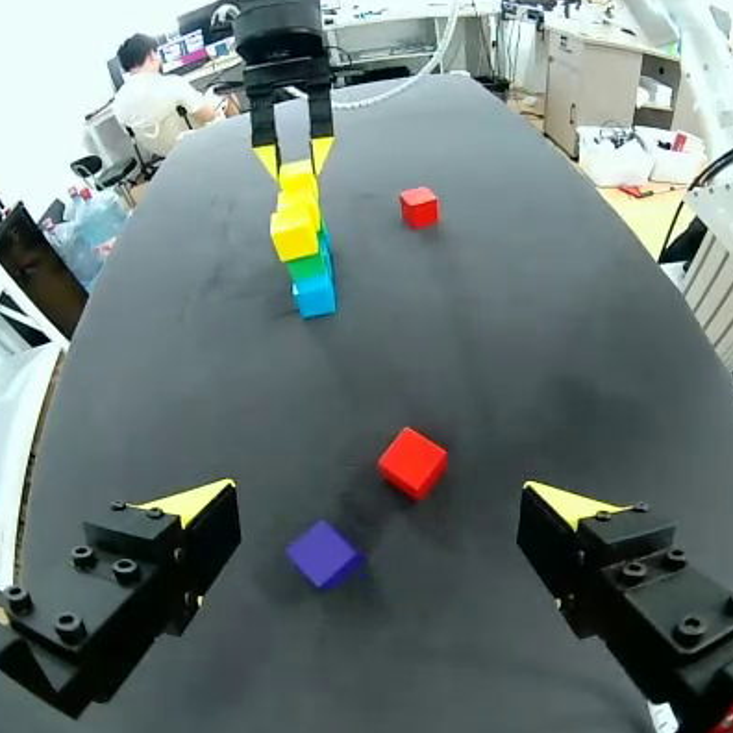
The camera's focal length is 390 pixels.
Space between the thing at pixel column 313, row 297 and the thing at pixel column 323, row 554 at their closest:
18.2 cm
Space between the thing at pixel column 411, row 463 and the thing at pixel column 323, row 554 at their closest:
4.4 cm
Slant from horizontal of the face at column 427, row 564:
0 degrees
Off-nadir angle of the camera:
34 degrees
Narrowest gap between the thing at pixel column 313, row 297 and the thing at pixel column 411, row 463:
13.8 cm
